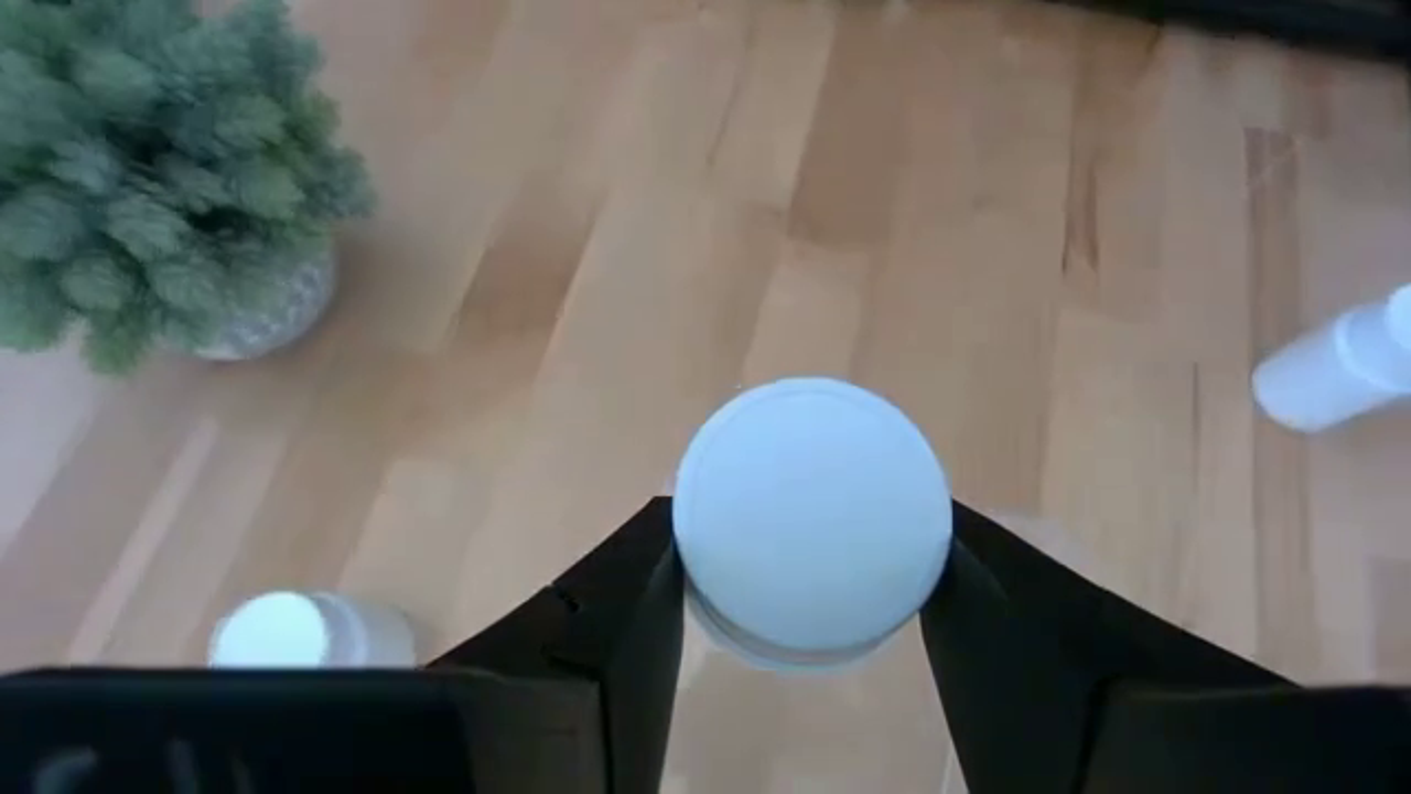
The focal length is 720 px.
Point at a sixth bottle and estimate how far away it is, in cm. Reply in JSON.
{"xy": [1341, 367], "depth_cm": 30.1}
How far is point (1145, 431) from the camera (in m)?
0.34
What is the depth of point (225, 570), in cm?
30.2
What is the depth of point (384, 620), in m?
0.27
